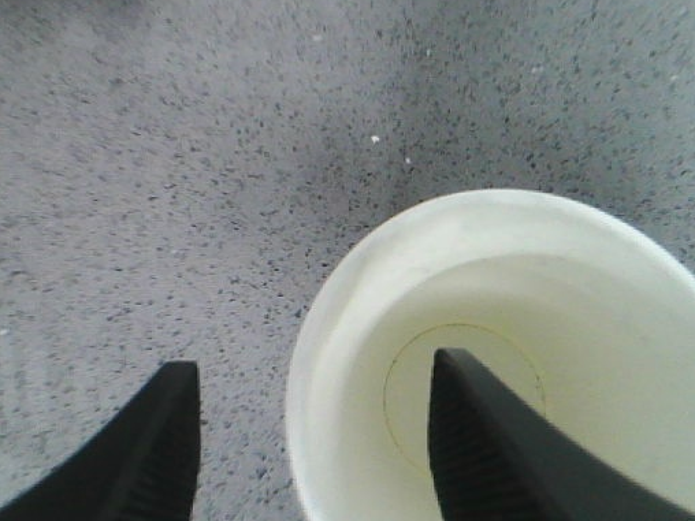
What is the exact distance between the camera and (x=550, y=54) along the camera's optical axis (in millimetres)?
288

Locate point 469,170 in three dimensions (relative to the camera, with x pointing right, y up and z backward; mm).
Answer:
(50, 37, -280)

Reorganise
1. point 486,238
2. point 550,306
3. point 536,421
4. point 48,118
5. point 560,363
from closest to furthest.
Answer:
point 536,421, point 486,238, point 550,306, point 560,363, point 48,118

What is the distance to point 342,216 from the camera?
28.1 cm

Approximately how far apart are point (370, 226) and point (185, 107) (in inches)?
4.02

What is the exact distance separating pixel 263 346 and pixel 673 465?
160mm

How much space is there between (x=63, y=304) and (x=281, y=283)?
0.095 meters

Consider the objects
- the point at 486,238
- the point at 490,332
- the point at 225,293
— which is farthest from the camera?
the point at 225,293

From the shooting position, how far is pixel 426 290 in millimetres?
184

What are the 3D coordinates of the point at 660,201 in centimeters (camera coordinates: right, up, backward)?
(12.1, 2.3, -26.9)

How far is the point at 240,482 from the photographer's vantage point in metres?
0.263

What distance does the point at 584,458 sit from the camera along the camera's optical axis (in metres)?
0.086

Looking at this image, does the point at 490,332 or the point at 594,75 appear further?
the point at 594,75

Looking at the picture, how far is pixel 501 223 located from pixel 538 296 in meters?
0.038

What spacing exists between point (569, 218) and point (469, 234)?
22mm

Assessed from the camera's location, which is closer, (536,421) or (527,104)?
(536,421)

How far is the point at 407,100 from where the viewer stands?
0.952 feet

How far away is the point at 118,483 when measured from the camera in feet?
0.252

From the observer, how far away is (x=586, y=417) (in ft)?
0.638

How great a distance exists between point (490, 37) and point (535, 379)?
14.7 centimetres

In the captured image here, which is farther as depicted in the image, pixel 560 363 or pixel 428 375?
pixel 428 375

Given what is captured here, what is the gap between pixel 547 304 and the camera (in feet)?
0.612

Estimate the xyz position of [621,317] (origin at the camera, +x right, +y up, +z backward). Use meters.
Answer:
(0.063, -0.013, -0.160)
